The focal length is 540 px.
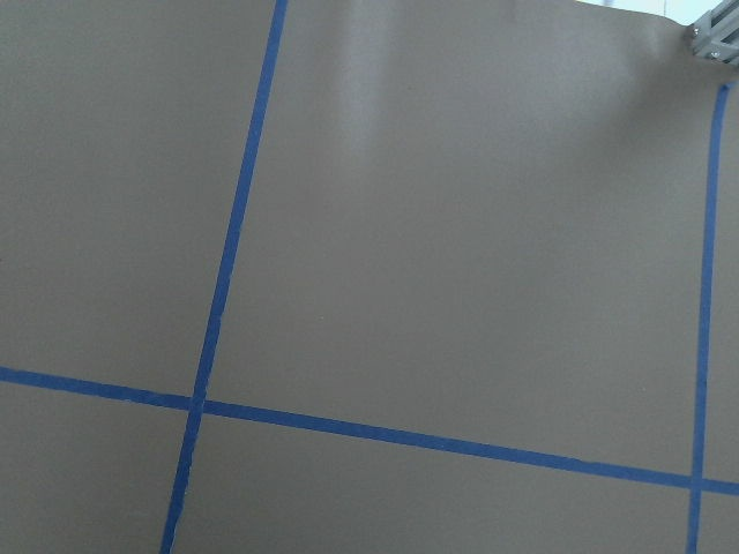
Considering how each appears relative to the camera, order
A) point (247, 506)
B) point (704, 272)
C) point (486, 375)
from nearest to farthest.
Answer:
point (247, 506)
point (486, 375)
point (704, 272)

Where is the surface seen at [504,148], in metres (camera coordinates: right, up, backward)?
(0.113, 0.112, -0.455)

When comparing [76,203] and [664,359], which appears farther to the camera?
[664,359]

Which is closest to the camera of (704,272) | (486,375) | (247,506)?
(247,506)

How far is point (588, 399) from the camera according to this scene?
0.433 m

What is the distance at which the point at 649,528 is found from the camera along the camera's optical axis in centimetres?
42.3

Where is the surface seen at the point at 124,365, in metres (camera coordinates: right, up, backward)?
(-0.183, -0.063, -0.399)

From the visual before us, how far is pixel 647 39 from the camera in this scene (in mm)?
483

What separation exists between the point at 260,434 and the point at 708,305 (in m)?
0.385

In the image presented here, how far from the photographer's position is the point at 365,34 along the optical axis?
0.456 m

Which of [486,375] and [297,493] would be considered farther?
[486,375]

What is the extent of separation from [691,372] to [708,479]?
3.41 inches

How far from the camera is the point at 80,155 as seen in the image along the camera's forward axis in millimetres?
416

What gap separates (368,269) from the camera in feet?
1.405

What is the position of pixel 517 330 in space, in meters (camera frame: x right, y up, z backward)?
(0.119, -0.041, -0.434)

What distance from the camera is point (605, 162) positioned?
18.24 inches

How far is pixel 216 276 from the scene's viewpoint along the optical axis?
0.415 m

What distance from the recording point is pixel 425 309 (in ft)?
1.406

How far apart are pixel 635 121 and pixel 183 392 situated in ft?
1.445

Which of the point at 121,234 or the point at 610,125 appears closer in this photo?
the point at 121,234

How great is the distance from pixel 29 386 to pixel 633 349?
0.468 metres

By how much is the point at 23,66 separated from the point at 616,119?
49.2 cm

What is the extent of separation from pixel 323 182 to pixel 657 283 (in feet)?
0.959
